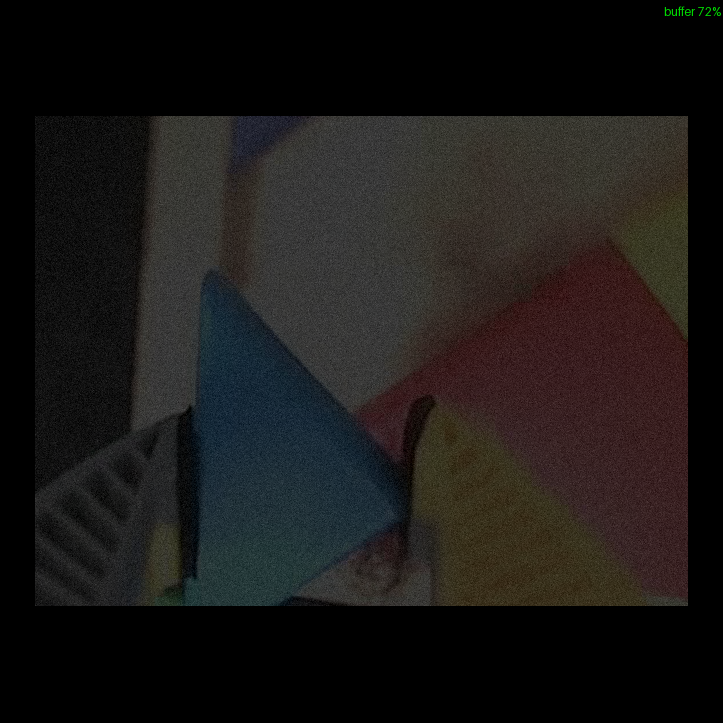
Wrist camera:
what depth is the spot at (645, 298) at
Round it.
14 centimeters

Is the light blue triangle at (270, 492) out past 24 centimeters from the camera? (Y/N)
N

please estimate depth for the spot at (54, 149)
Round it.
14 centimeters

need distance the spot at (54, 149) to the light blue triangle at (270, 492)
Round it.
6 centimeters

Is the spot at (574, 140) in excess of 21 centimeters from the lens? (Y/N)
N

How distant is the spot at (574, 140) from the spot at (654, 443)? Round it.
4 centimeters

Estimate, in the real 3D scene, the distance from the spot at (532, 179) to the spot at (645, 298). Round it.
2 centimeters

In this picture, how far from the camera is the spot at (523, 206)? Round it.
14 centimeters

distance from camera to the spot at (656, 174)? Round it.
14 centimeters

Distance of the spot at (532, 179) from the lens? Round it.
14 centimeters

